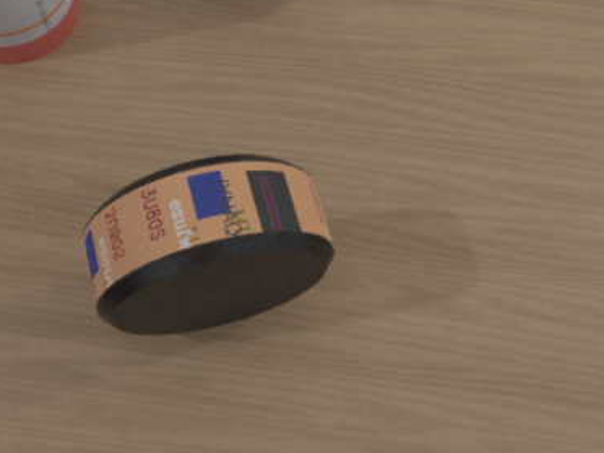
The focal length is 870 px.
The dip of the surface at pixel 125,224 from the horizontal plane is 35°.
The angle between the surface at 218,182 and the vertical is 82°.
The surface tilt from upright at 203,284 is 0°.
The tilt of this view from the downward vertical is 21°.
